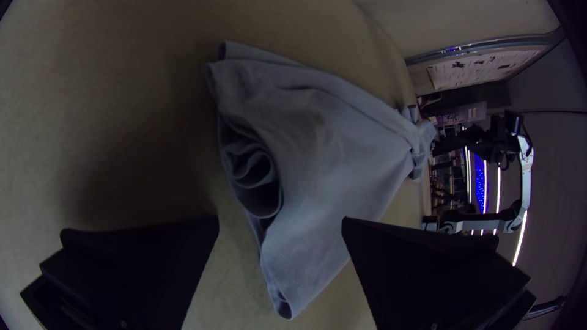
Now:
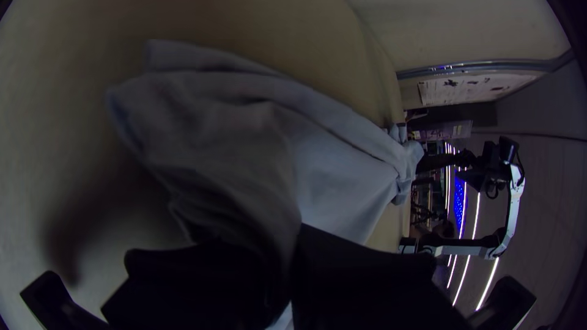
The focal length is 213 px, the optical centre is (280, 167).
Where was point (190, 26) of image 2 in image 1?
[242, 34]
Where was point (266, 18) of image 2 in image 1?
[291, 24]
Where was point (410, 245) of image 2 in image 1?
[432, 223]
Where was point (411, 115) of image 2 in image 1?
[426, 101]
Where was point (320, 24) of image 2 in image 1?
[331, 23]
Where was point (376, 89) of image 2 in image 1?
[387, 76]
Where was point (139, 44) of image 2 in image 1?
[212, 46]
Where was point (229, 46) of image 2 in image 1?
[271, 48]
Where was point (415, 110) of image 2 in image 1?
[429, 96]
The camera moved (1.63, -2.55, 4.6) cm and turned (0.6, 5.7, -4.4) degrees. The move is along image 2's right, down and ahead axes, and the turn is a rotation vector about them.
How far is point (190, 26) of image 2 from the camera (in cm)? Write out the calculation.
In image 1: (242, 34)
Lens distortion: too large to triangulate
Depth by eye ≈ 9.4 cm
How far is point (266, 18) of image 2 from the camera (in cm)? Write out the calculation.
In image 1: (291, 24)
Lens distortion: too large to triangulate
Depth by eye ≈ 14.3 cm
